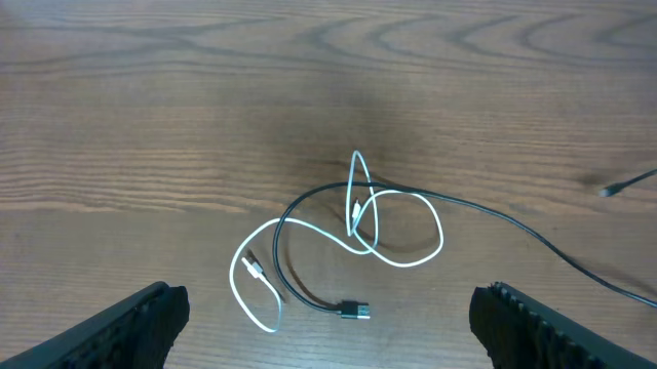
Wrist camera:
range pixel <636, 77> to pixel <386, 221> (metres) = 0.382
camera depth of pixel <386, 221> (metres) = 0.380
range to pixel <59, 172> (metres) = 0.416
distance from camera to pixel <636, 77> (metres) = 0.427
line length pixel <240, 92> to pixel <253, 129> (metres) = 0.059
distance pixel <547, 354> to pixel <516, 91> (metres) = 0.439
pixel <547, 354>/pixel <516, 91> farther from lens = pixel <516, 91>
